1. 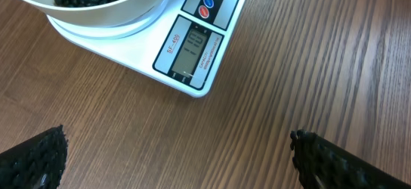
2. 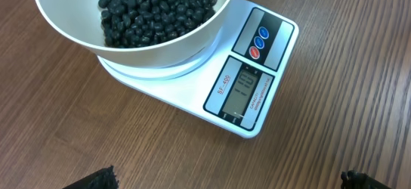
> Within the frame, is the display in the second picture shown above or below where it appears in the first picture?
Below
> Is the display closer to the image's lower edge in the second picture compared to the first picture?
Yes
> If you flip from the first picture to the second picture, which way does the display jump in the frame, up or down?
Down
